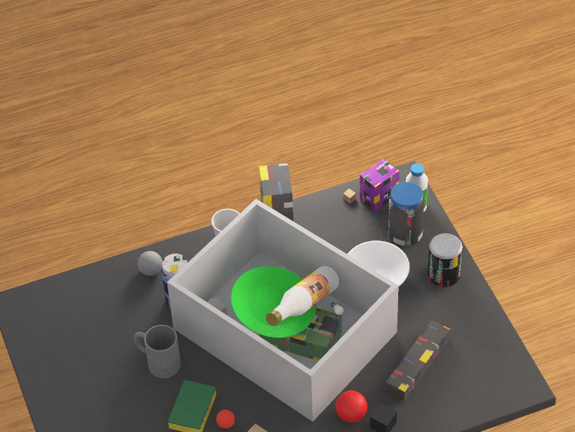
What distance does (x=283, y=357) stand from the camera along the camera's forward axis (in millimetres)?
3544

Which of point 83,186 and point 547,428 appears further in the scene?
point 83,186

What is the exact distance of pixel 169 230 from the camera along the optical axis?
491.5 cm

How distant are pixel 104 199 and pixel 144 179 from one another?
5.33 inches

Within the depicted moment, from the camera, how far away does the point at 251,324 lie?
12.110 ft

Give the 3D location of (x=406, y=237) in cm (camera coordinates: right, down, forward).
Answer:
(27.4, 5.0, 391.4)

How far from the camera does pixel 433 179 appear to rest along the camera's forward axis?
5009 mm

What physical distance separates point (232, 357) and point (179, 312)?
0.156 metres

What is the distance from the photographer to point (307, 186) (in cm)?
500.7

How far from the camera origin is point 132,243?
4.888 meters

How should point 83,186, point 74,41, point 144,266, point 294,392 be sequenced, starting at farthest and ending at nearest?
1. point 74,41
2. point 83,186
3. point 144,266
4. point 294,392

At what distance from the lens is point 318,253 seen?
12.370 feet

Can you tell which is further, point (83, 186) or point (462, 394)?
point (83, 186)

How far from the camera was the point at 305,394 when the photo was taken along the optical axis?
3585 mm

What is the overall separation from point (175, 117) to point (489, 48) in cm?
101.4

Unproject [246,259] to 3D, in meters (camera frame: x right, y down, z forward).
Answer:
(-0.093, 0.100, 3.912)

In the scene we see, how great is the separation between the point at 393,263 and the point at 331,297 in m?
0.168
